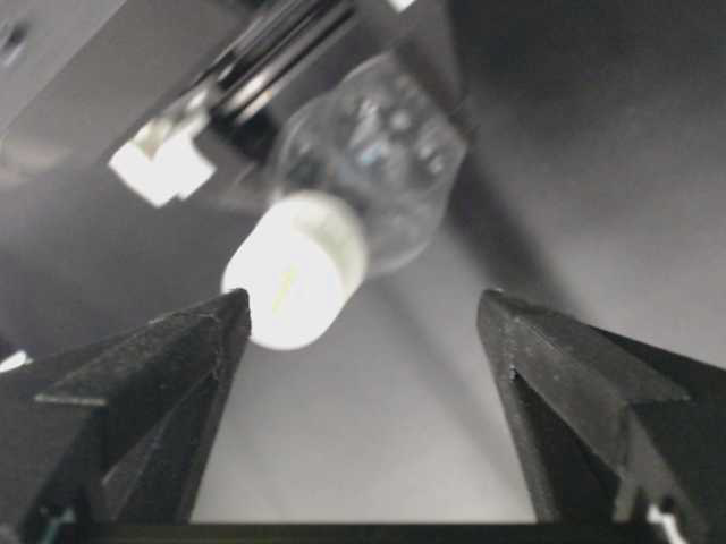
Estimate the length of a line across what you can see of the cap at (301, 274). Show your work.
Actual size ~ 3.3 cm
Edge pixels: (249, 235), (343, 306)
Size in the image = sqrt((343 - 249)**2 + (306 - 235)**2) = 118 px
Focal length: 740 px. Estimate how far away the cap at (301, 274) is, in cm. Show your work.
Distance = focal length * actual size / size in the image = 740 * 3.3 / 118 = 20.7 cm
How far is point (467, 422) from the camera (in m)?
0.443
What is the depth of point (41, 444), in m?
0.081
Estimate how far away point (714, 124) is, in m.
0.344
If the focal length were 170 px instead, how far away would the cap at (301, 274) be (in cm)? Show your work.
Distance = focal length * actual size / size in the image = 170 * 3.3 / 118 = 4.8 cm
